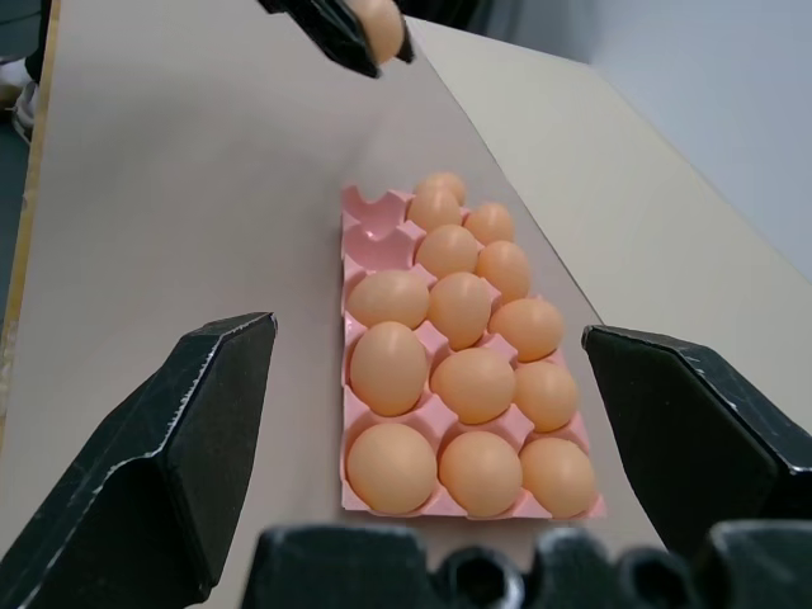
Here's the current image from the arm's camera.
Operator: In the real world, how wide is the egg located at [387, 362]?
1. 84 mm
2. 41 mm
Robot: 2
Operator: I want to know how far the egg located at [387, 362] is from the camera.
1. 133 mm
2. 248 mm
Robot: 2
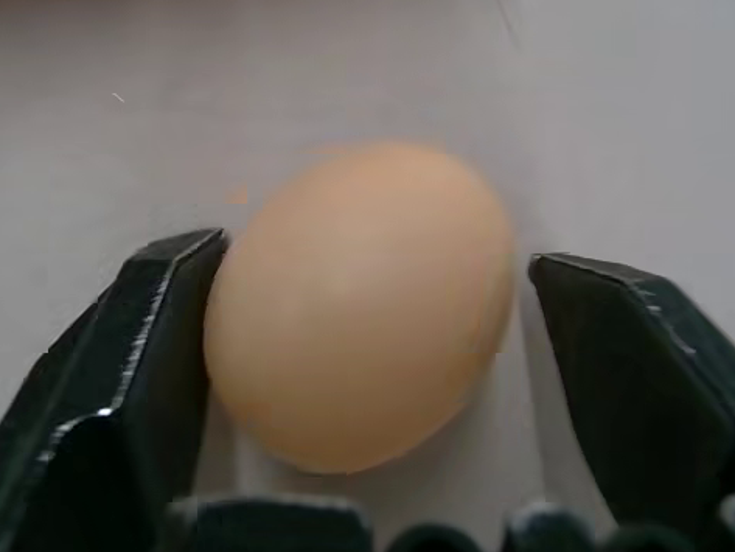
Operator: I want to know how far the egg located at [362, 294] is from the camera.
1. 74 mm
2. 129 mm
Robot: 1
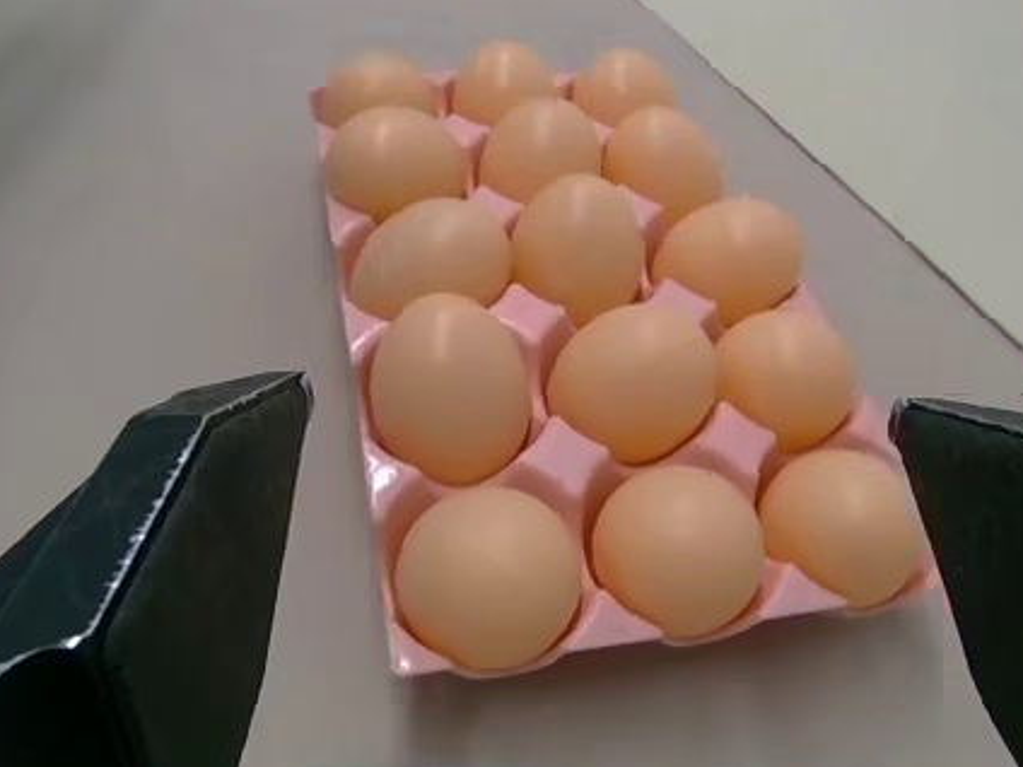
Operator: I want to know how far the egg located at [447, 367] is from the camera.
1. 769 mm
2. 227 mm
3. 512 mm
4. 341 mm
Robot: 2
